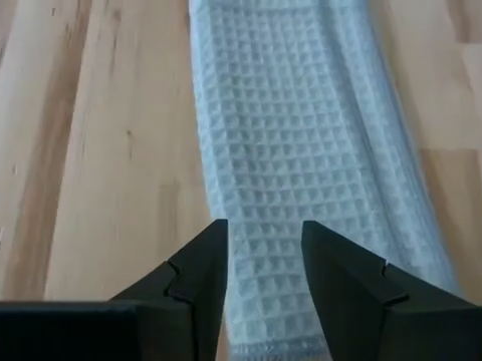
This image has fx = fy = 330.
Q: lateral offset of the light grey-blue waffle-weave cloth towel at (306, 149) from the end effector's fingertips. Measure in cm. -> right 2.4 cm
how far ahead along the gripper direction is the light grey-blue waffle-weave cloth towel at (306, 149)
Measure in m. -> 0.058 m
